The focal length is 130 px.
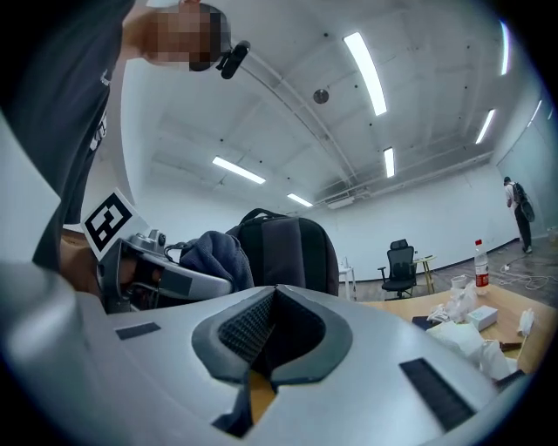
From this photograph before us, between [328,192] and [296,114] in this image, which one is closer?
[296,114]

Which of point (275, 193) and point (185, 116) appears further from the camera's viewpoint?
point (275, 193)

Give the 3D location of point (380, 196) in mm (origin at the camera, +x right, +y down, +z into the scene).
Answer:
(3496, -830, 3732)

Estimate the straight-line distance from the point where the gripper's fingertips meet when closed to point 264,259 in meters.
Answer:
0.142

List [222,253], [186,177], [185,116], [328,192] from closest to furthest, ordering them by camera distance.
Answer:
[222,253] → [185,116] → [186,177] → [328,192]

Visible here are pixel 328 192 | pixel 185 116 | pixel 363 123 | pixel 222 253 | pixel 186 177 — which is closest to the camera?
pixel 222 253

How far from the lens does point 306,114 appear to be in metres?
2.049

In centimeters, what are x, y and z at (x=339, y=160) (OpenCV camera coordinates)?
(173.5, -167.0, 325.5)

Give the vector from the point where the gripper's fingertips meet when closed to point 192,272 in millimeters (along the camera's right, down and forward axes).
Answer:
(-79, -1, 9)

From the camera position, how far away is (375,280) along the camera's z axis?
3381 millimetres

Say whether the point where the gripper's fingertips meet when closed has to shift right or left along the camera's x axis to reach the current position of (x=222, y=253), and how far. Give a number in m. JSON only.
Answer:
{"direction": "left", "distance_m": 0.057}

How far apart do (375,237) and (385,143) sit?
283.7 centimetres

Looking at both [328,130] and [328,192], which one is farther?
[328,192]

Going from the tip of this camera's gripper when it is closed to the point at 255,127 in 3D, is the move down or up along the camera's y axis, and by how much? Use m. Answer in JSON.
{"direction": "up", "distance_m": 1.895}

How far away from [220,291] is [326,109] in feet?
10.091

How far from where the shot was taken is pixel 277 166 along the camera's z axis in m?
3.335

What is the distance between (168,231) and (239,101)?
118.38 inches

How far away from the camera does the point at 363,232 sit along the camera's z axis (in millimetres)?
3998

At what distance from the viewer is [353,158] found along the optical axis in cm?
327.4

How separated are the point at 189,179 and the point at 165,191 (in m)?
0.688

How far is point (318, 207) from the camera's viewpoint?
5.410 meters

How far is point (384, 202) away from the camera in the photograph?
11.889 ft

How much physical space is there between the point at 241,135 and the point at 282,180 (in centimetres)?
182.2

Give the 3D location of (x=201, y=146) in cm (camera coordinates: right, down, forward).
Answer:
(-158.6, -157.4, 235.4)

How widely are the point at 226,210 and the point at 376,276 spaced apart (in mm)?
5052

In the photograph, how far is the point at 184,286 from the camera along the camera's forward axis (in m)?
0.106

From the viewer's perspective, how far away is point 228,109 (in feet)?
5.993
